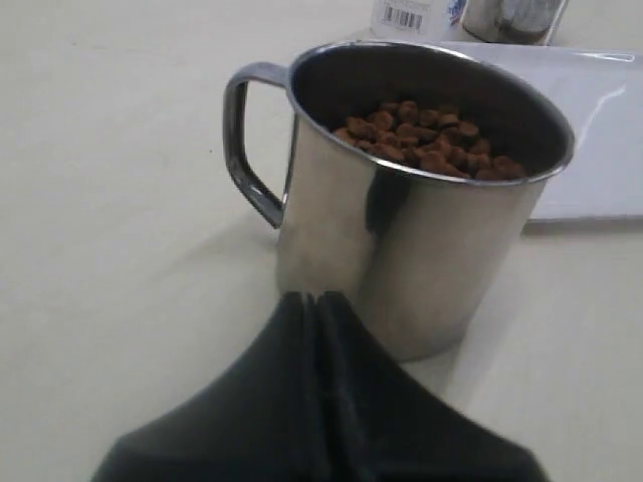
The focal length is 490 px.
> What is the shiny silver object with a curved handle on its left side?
A metal mug
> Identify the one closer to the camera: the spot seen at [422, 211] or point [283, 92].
spot seen at [422, 211]
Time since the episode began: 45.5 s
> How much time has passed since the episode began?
45.5 seconds have passed since the episode began.
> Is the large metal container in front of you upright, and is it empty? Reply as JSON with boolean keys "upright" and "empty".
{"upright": true, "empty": false}
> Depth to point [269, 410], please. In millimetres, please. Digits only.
66
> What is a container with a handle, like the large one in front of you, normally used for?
It is normally used for holding drinks.
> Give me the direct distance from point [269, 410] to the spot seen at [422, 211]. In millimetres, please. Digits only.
75
